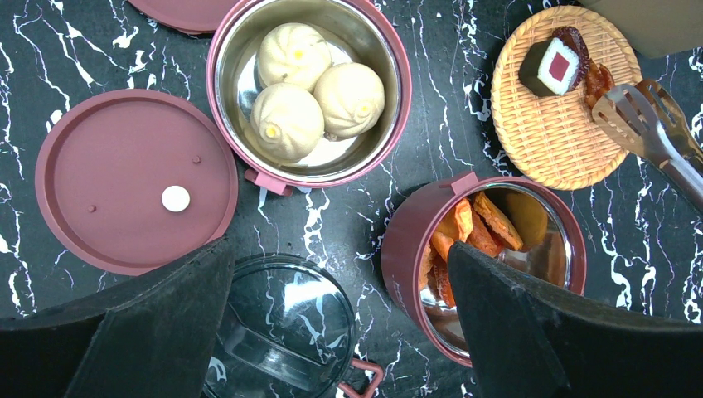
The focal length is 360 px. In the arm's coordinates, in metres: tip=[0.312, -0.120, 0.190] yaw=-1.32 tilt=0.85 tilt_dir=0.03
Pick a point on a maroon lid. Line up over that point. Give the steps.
Maroon lid: at (194, 16)
Where the gripper would land: (293, 212)
Offset right in the picture ≈ -0.079 m
Offset up in the picture ≈ 0.158 m
Picture right, in the arm's axes = (cos(yaw), sin(yaw)) = (cos(-1.32), sin(-1.32)) = (0.248, -0.969)
Picture up, in the arm's axes = (-sin(yaw), cos(yaw)) = (0.969, 0.248)
Move = offset right × picture right + offset up × picture up = -0.079 × (0.248, -0.969) + 0.158 × (0.969, 0.248) = (0.134, 0.116) m
New position = tip + move = (0.312, -0.120) + (0.134, 0.116) = (0.446, -0.004) m
Distance to move = √(0.134² + 0.116²) = 0.177 m
Lined up to begin with (within 0.02 m)? 0.177 ≥ 0.02, so no
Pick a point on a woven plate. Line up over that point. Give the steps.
Woven plate: at (559, 149)
Where the gripper would land: (293, 212)
Offset right in the picture ≈ 0.269 m
Offset up in the picture ≈ 0.061 m
Picture right, in the arm's axes = (cos(yaw), sin(yaw)) = (cos(-1.32), sin(-1.32)) = (0.248, -0.969)
Picture up, in the arm's axes = (-sin(yaw), cos(yaw)) = (0.969, 0.248)
Move = offset right × picture right + offset up × picture up = 0.269 × (0.248, -0.969) + 0.061 × (0.969, 0.248) = (0.126, -0.246) m
New position = tip + move = (0.312, -0.120) + (0.126, -0.246) = (0.438, -0.366) m
Distance to move = √(0.126² + (-0.246)²) = 0.276 m
Lined up to begin with (within 0.02 m)? 0.276 ≥ 0.02, so no
